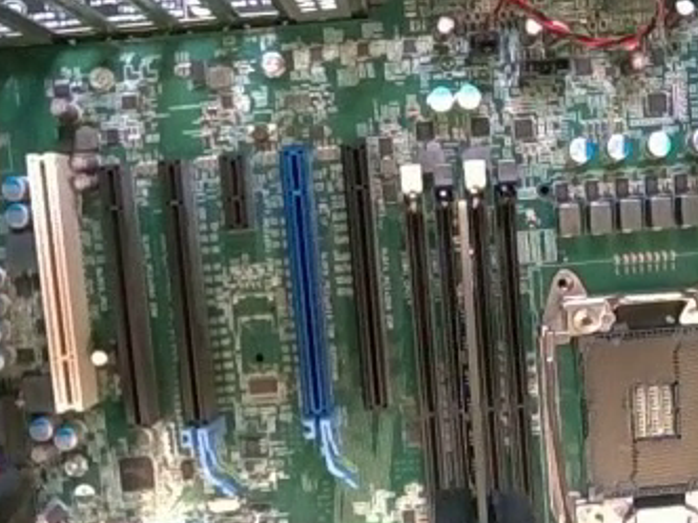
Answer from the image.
The distance from the camera to the spot at column 415, row 440 is 290 millimeters.
The spot at column 394, row 160 lies at roughly 286 millimeters from the camera.
The distance from the camera to the spot at column 238, row 145 is 290 millimeters.
The distance from the camera to the spot at column 577, row 280 is 282 millimeters.
